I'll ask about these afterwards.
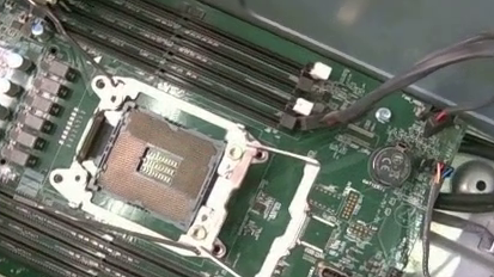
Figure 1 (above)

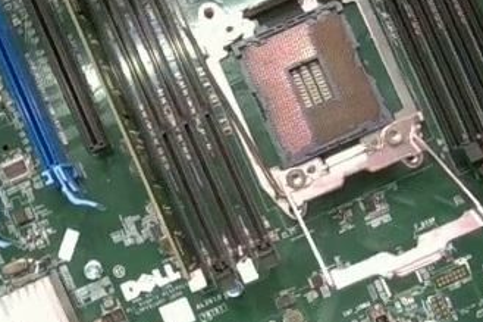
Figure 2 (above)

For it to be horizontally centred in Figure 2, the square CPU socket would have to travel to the left.
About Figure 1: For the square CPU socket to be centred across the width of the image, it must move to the right.
